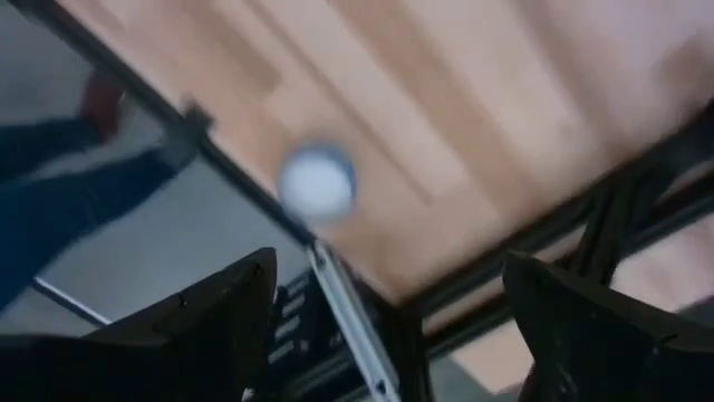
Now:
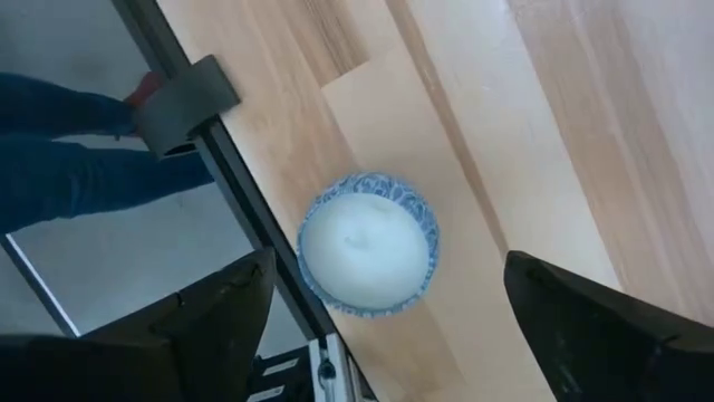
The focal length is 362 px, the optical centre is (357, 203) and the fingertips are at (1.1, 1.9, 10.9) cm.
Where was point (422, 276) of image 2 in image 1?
[348, 190]
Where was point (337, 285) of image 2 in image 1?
[307, 210]
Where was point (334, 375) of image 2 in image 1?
[325, 264]
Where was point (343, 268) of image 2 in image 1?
[307, 200]
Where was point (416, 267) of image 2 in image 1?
[343, 187]
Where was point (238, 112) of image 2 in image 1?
[215, 127]
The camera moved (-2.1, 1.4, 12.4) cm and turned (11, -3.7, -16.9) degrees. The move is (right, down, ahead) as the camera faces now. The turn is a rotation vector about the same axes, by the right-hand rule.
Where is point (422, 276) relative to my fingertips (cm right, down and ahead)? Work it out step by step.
In image 1: (348, 190)
Lens distortion: small
Without the rotation = (348, 190) rotated by (-11, 3.7, 16.9) degrees = (365, 260)
Shift in x = 365 - 422 = -57 px
Pixels from centre = 365 - 357 = 8 px
Depth = (focal length · move right - pixels from centre · move ahead) / shift = (362 · (-2.1) - 8 · 12.4) / (-57) = (-760.2 - 99.2) / (-57) = -859.4 / (-57) = 15.1 cm
Right of the camera = (x - centre x) · depth / focal length = (422 - 357) · 15.1 / 362 = 2.7 cm
Down from the camera = (y - centre y) · depth / focal length = (276 - 203) · 15.1 / 362 = 3.0 cm
Offset = (right, down, depth) - fingertips = (2.7, 3.0, 15.1) - (1.1, 1.9, 10.9) = (1.6, 1.1, 4.2) cm
Between the fingers? no
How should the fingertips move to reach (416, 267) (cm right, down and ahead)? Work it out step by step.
In image 1: (343, 187)
Lens distortion: small
Without the rotation = (343, 187) rotated by (-11, 3.7, 16.9) degrees = (361, 256)
Shift in x = 361 - 416 = -55 px
Pixels from centre = 361 - 357 = 4 px
Depth = (focal length · move right - pixels from centre · move ahead) / shift = (362 · (-2.1) - 4 · 12.4) / (-55) = (-760.2 - 49.6) / (-55) = -809.8 / (-55) = 14.7 cm
Right of the camera = (x - centre x) · depth / focal length = (416 - 357) · 14.7 / 362 = 2.4 cm
Down from the camera = (y - centre y) · depth / focal length = (267 - 203) · 14.7 / 362 = 2.6 cm
Offset = (right, down, depth) - fingertips = (2.4, 2.6, 14.7) - (1.1, 1.9, 10.9) = (1.3, 0.7, 3.8) cm
Between the fingers? no
